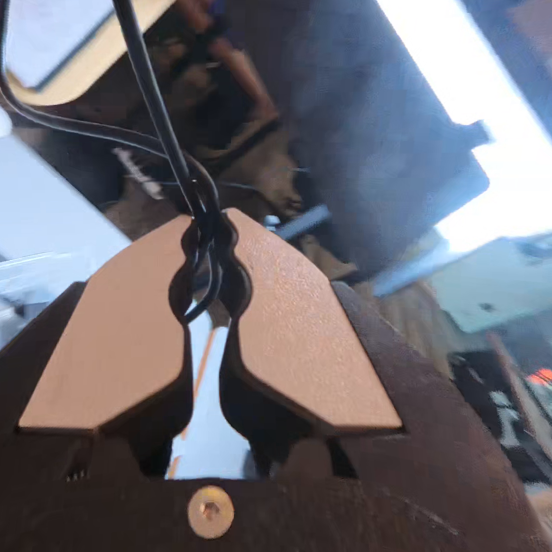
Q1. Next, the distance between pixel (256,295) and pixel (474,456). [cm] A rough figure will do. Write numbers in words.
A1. five centimetres

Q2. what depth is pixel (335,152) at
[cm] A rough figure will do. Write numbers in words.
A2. twenty centimetres

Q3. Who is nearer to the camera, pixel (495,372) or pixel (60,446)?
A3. pixel (60,446)

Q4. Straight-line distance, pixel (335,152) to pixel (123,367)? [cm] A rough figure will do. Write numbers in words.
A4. sixteen centimetres

